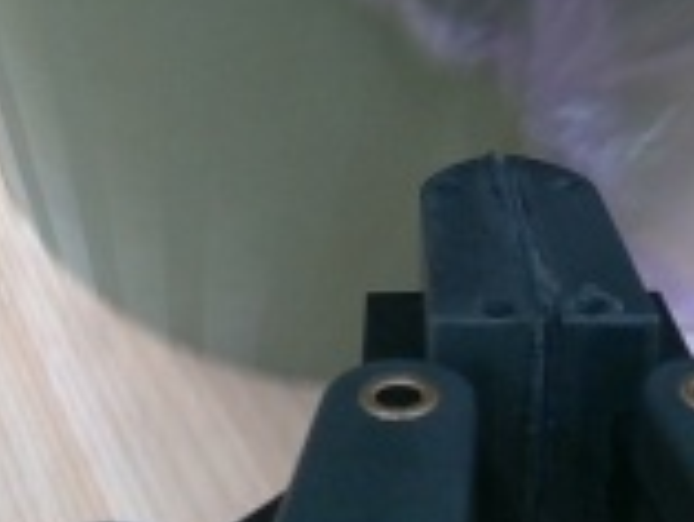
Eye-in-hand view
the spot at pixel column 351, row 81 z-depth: 12.0 cm
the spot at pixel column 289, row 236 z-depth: 14.7 cm
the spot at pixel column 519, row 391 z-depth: 8.0 cm
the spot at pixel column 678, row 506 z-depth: 6.5 cm
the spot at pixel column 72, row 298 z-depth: 19.1 cm
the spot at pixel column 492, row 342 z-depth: 7.9 cm
